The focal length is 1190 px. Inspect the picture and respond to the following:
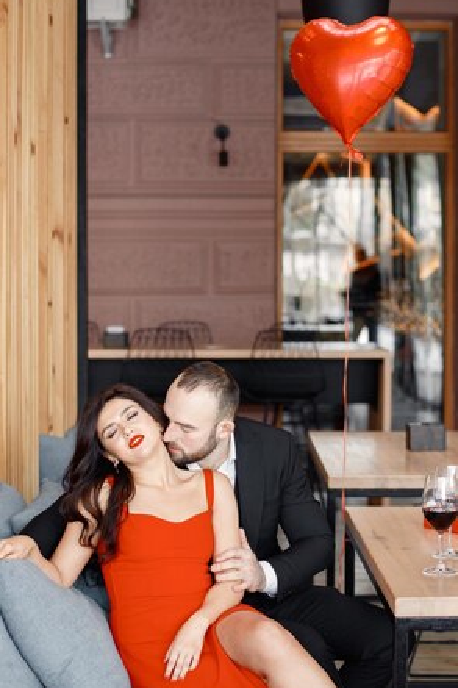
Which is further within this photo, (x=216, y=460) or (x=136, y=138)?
(x=136, y=138)

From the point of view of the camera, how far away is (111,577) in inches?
113

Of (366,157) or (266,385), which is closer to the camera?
(266,385)

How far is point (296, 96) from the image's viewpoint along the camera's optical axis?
952cm

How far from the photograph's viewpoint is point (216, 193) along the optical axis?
9.36 meters

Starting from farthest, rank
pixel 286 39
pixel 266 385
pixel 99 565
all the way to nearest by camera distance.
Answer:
pixel 286 39, pixel 266 385, pixel 99 565

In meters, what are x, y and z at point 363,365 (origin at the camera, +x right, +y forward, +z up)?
(0.90, 7.93, -0.14)

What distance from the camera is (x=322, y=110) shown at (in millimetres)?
4188

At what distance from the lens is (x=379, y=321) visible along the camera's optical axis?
32.1 feet

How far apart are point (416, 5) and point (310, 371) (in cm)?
322

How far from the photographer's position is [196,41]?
925 centimetres

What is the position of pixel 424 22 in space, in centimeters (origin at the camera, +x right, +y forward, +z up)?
(153, 934, 251)

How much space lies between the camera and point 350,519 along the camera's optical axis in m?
3.24

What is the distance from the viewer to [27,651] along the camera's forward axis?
8.62 feet

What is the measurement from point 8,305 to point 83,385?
2213 mm

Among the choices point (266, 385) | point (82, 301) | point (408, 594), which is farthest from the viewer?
point (266, 385)

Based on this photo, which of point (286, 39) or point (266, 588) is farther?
point (286, 39)

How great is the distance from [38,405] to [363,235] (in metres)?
5.66

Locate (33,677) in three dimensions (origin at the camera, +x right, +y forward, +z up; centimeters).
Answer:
(-43, 264, -74)

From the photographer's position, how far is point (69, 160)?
17.4 feet

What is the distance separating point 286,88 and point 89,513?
7.06m

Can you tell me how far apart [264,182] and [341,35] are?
5.39m

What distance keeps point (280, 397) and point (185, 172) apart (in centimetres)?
229
